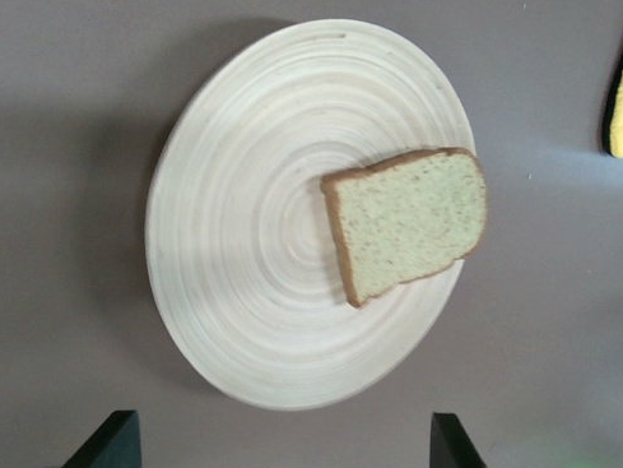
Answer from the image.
What is the direct line distance between the surface at <193, 356> and the surface at <154, 328>? Roughly is fine. Reply in plain English.
Answer:
From the surface at <193, 356> to the surface at <154, 328> it is 41 mm.
Is it more than 400 mm from the camera to the surface at <530, 111>?
Answer:
Yep.
Is the separation between the surface at <154, 328> and the camera under 500 mm?
Answer:
Yep.
The surface at <189, 311> — depth? Roughly is fine. Reply in plain English.
Answer:
The range from the camera to the surface at <189, 311> is 342 mm.
The surface at <193, 356> further away than the surface at <43, 65>?
Answer:
Yep.
Range to the surface at <386, 149>? Roughly is fine. Reply in plain English.
Answer:
The surface at <386, 149> is at a depth of 422 mm.
How far does the surface at <603, 51> lie from the point of view of this shot? Roughly is fine. Reply in plain English.
Answer:
The surface at <603, 51> lies at roughly 587 mm from the camera.
